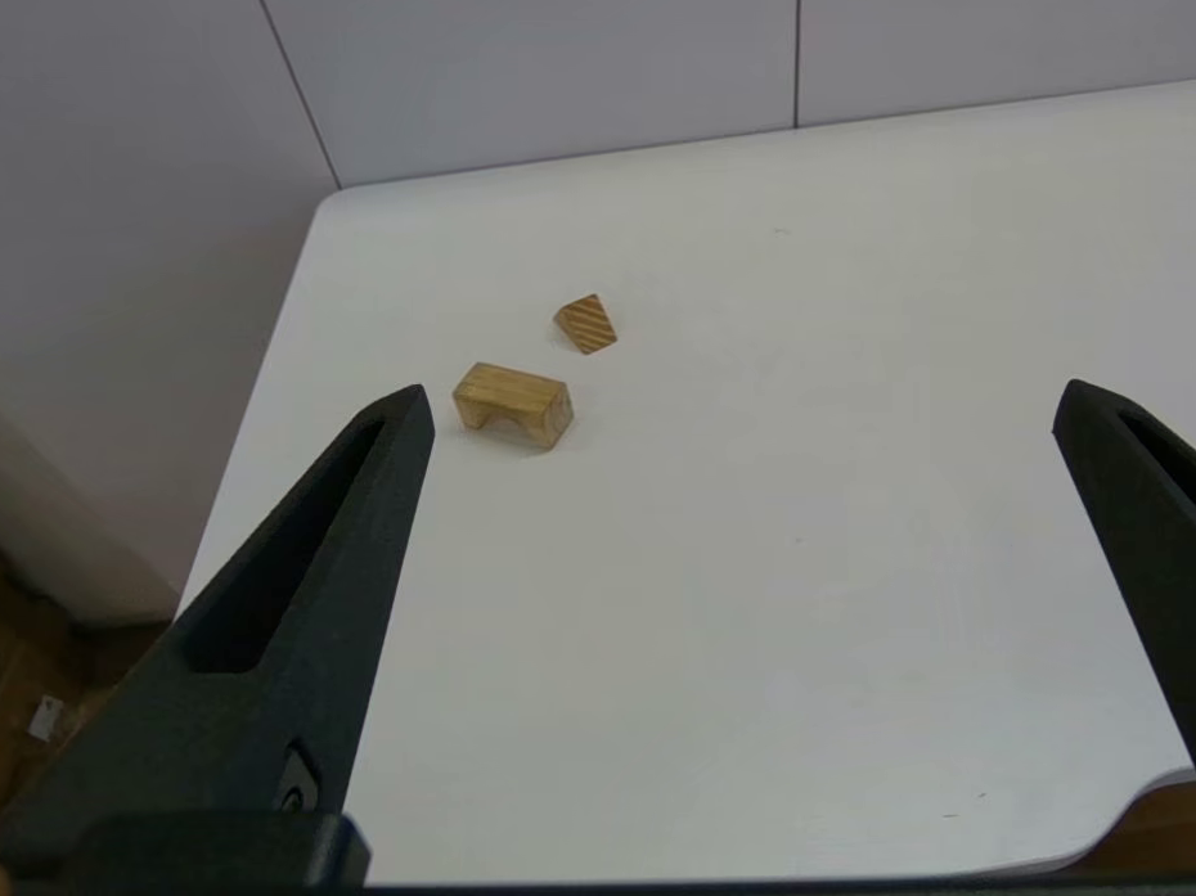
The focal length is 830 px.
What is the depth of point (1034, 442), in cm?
46.2
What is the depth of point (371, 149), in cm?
67.9
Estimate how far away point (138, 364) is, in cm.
79.8
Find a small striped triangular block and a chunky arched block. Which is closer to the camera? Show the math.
Small striped triangular block: pixel (588, 324), depth ≈ 53.6 cm
Chunky arched block: pixel (512, 403), depth ≈ 46.6 cm
Compare the depths: 46.6 < 53.6
Closer to the camera: chunky arched block
